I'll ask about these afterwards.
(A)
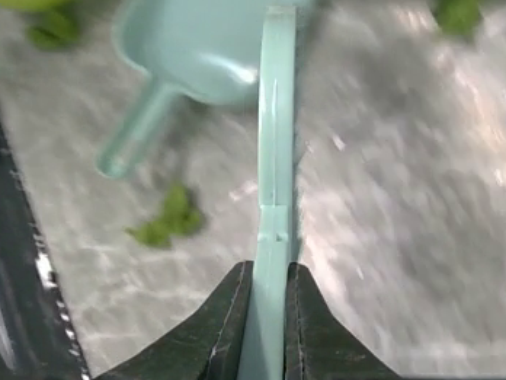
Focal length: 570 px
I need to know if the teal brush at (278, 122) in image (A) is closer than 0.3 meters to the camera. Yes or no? Yes
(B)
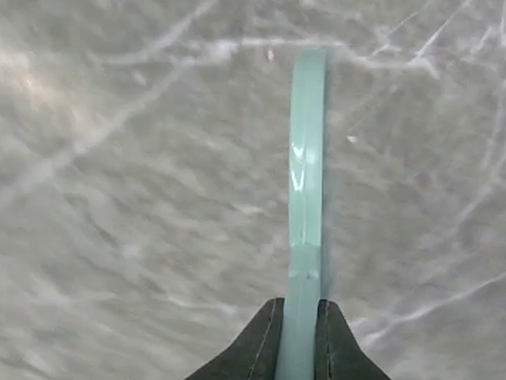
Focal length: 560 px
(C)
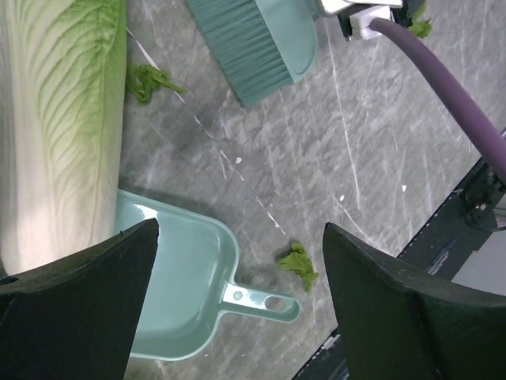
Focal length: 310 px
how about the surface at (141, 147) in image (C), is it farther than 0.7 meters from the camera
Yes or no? No
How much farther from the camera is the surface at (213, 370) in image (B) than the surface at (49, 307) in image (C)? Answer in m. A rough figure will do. 0.02 meters
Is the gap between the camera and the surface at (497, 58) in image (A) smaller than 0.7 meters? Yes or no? Yes
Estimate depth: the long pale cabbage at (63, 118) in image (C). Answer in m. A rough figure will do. Around 0.19 meters
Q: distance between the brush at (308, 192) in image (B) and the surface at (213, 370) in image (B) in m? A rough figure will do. Around 0.08 meters
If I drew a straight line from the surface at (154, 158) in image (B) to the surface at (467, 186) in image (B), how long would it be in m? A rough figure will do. Around 0.22 meters
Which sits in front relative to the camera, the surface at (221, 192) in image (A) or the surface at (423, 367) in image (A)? The surface at (423, 367) in image (A)
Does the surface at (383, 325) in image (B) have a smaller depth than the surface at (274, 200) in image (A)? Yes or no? No
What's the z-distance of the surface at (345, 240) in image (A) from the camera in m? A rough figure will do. Around 0.37 meters
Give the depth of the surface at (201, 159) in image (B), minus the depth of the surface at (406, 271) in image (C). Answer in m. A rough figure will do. 0.28 meters
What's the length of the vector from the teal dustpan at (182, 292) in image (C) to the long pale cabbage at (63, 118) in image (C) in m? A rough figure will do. Around 0.19 meters
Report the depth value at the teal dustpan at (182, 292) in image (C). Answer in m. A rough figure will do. Around 0.31 meters
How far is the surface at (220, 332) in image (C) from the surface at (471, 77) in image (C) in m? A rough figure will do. Around 0.49 meters
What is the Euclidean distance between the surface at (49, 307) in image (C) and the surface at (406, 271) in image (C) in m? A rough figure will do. Around 0.09 meters
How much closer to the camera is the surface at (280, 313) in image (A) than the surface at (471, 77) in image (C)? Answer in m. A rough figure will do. 0.34 meters
